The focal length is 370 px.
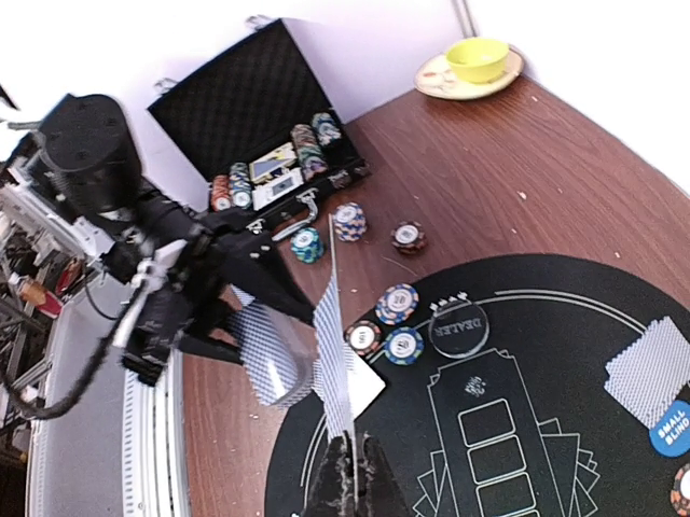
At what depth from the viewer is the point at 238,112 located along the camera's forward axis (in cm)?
63.7

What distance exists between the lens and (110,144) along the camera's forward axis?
0.553 feet

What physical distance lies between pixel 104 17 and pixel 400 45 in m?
0.569

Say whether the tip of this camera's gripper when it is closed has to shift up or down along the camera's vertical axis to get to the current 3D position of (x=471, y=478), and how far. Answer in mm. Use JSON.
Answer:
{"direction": "down", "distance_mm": 137}

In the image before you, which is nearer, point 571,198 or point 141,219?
point 141,219

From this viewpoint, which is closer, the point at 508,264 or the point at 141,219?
the point at 141,219

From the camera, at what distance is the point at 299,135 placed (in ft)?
2.070

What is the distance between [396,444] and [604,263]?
27.7cm

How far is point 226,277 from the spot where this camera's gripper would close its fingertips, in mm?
156

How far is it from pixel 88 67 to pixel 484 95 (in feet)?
2.322

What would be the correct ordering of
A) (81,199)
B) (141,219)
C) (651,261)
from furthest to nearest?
1. (651,261)
2. (141,219)
3. (81,199)

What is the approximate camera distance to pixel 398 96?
653mm

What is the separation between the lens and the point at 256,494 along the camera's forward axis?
33.2 centimetres

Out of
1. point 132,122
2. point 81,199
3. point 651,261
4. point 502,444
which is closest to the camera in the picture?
point 81,199

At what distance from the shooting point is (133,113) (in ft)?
1.942

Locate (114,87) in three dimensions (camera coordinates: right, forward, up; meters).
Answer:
(-0.446, 0.545, 0.319)

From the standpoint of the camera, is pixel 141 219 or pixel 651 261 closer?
pixel 141 219

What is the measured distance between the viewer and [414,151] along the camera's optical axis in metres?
0.540

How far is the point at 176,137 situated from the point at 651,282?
0.772m

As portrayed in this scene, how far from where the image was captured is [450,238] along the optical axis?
42.2 cm

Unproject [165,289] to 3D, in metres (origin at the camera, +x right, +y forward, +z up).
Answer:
(-0.104, 0.188, -0.019)

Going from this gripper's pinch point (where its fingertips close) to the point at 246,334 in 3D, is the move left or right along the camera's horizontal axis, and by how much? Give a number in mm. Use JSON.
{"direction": "left", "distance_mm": 75}

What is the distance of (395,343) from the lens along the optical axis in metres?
0.365

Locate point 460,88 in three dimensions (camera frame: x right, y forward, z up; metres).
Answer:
(0.189, 0.564, 0.286)

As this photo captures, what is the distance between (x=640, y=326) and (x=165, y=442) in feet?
1.913

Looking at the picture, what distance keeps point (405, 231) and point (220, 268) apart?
0.882 feet

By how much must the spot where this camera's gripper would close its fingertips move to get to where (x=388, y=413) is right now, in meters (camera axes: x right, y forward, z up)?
(0.035, 0.239, -0.098)
